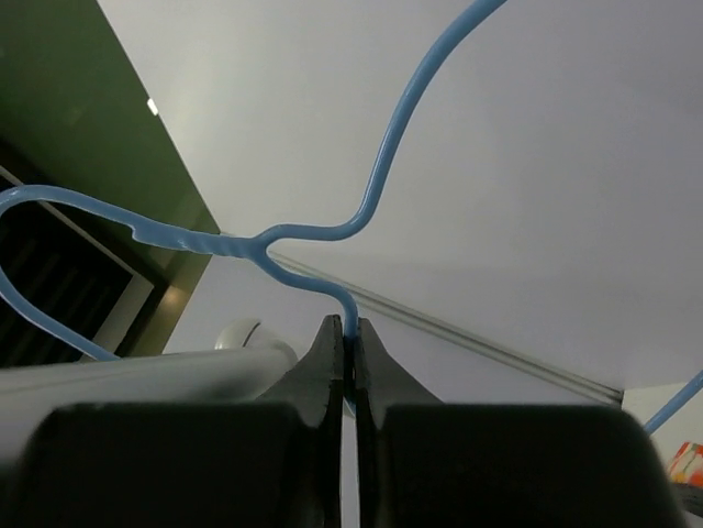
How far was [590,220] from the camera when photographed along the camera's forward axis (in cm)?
43.5

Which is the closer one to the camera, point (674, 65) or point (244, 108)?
point (674, 65)

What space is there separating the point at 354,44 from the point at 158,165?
6.106ft

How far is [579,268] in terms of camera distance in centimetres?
51.9

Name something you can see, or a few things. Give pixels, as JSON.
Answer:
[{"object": "bare blue hanger", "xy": [210, 243]}]

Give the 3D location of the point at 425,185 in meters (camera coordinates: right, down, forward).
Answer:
(0.081, -0.096, 0.499)

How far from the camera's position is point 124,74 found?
150.6cm

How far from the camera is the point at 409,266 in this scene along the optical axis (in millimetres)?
718

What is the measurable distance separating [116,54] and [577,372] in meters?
1.662

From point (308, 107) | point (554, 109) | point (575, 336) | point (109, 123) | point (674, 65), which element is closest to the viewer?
point (674, 65)

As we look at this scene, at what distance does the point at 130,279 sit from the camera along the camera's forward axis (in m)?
2.350

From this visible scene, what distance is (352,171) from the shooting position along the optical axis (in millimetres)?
537

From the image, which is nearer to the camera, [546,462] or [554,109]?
[546,462]

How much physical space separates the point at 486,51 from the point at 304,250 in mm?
591

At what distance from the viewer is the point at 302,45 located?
388 mm

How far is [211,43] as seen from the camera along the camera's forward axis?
436 mm

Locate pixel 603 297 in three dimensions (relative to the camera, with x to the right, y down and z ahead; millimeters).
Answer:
(321, 37, 553)

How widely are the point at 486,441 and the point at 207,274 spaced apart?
0.996 meters
